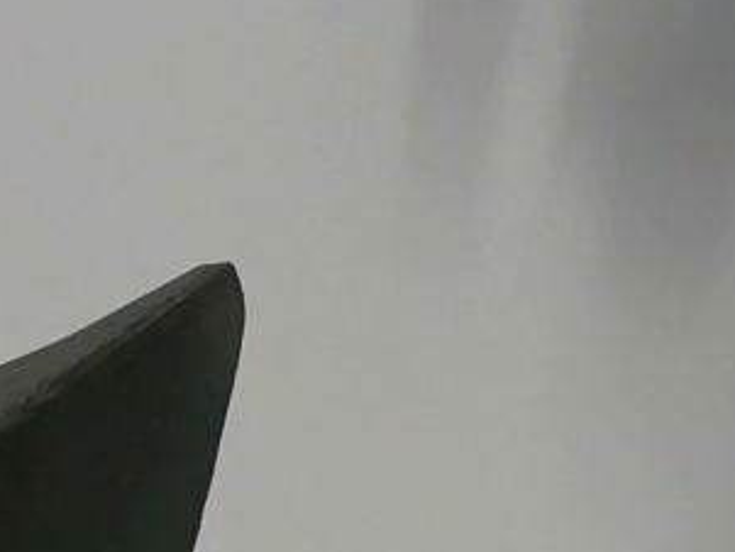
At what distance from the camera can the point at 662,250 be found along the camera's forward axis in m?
0.23

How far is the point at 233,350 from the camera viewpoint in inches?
5.88

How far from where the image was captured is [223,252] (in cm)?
32.2

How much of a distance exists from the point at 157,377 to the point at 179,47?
0.21 metres

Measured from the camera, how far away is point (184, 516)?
0.13 metres

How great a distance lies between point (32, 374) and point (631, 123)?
0.16 m

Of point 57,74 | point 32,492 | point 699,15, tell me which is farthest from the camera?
point 57,74

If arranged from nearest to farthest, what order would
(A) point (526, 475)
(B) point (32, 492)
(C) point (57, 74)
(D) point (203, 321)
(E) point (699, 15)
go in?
(B) point (32, 492) → (D) point (203, 321) → (E) point (699, 15) → (A) point (526, 475) → (C) point (57, 74)

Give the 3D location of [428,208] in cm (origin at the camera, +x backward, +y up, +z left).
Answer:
(-26.6, 2.0, -1.8)

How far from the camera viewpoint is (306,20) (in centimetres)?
27.2

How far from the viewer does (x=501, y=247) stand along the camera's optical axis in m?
0.26

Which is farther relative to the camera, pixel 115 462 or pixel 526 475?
pixel 526 475

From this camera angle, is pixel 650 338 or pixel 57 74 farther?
pixel 57 74

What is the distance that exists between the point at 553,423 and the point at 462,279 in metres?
0.05

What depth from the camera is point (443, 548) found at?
11.98 inches

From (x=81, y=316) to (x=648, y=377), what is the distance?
229mm

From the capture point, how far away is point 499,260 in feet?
0.84

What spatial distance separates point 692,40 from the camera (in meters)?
0.21

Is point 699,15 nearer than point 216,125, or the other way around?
point 699,15

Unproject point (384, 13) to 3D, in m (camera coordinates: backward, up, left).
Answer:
(-0.255, 0.071, -0.005)

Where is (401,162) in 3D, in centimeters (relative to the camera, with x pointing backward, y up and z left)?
(-26.7, 3.3, -1.0)

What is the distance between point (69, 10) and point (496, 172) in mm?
172

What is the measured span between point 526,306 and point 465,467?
0.06 meters
